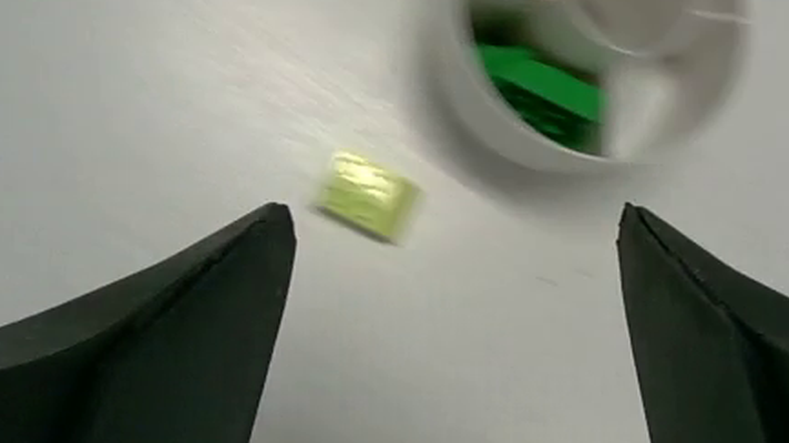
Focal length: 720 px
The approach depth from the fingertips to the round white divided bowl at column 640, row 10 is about 175 millimeters.
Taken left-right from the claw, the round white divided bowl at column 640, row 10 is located 77 millimeters right.
